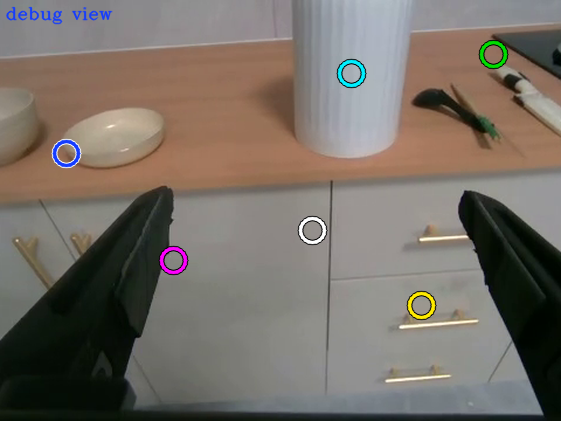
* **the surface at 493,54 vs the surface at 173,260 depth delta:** 6.9 in.
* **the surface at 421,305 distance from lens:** 27.2 in.
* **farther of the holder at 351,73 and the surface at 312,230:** The surface at 312,230.
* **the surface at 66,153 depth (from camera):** 20.7 in.
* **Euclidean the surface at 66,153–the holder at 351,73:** 15.4 in.
